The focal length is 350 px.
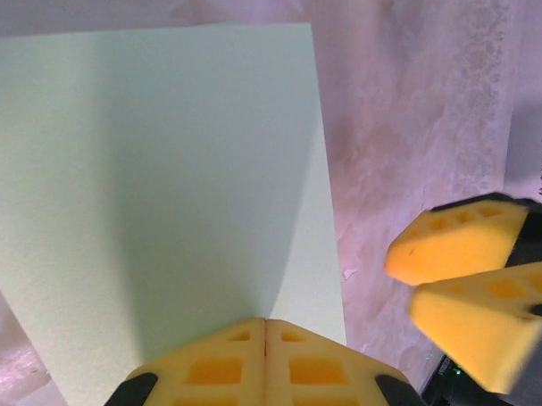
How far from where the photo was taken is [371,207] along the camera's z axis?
0.723ft

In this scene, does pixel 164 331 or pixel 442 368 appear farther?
pixel 442 368

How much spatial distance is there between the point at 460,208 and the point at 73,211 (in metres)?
0.17

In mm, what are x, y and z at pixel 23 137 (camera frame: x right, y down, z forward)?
(-52, -14, 72)

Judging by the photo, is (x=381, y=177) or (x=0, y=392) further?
(x=381, y=177)

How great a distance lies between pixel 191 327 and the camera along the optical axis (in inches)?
3.78

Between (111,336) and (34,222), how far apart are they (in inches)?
1.33

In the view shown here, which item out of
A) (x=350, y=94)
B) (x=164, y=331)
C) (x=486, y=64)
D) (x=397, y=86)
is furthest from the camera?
(x=486, y=64)

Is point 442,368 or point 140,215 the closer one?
point 140,215

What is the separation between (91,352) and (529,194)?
0.68 meters

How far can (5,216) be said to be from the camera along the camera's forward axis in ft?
0.24

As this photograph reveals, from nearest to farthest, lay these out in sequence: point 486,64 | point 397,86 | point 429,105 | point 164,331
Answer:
point 164,331
point 397,86
point 429,105
point 486,64

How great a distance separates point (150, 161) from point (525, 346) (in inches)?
4.78

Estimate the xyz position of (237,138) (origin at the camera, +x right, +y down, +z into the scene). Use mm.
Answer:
(-9, -17, 96)

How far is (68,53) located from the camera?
0.248 feet

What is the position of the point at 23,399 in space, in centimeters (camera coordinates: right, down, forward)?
(-6.5, 5.2, 9.0)

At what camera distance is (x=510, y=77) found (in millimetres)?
447

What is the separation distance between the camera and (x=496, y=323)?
0.362 ft

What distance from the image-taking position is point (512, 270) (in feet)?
0.41

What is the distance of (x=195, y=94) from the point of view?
0.09m

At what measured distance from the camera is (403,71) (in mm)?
224

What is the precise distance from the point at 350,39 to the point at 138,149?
135mm

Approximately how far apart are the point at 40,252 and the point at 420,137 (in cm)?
25.2
